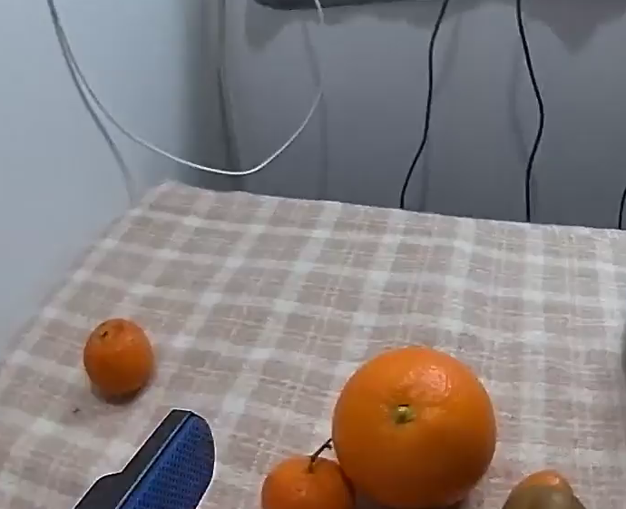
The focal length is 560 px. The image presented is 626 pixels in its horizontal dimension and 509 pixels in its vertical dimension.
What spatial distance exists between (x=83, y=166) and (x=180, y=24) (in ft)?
0.600

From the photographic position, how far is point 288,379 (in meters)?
0.283

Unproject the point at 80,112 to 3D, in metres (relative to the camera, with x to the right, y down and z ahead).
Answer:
(-0.174, -0.099, 0.374)

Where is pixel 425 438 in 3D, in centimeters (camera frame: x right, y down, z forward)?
(3.6, 6.2, 17.7)

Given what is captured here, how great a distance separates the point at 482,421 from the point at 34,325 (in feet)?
0.915

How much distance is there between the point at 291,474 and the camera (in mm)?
206

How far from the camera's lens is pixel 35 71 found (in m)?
0.319

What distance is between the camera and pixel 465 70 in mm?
504

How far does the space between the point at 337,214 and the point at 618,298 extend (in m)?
0.203

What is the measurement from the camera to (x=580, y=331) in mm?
289

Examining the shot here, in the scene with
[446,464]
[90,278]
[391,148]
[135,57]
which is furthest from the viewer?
[391,148]

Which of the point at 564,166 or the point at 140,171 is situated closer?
the point at 140,171

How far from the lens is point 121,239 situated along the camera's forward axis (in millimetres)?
398

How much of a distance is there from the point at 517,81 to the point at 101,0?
38.1 centimetres

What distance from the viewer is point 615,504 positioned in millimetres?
200

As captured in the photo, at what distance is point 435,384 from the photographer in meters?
0.187

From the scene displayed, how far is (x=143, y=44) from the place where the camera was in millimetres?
436

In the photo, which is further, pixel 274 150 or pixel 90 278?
pixel 274 150

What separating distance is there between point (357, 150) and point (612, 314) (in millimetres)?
349

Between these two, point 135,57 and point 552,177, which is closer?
point 135,57

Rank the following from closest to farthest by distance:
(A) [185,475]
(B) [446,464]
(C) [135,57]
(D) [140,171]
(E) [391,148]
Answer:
(A) [185,475] < (B) [446,464] < (C) [135,57] < (D) [140,171] < (E) [391,148]

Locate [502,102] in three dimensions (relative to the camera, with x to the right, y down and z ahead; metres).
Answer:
(0.181, -0.151, 0.511)

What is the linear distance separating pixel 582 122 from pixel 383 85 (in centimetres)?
20.4
